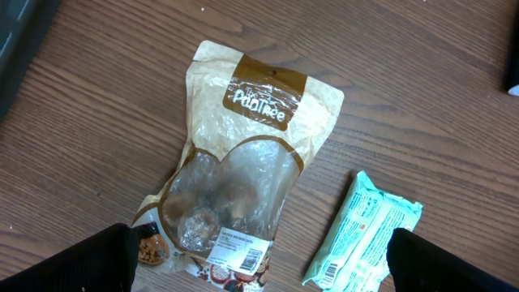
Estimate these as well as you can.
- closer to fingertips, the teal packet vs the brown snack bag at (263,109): the brown snack bag
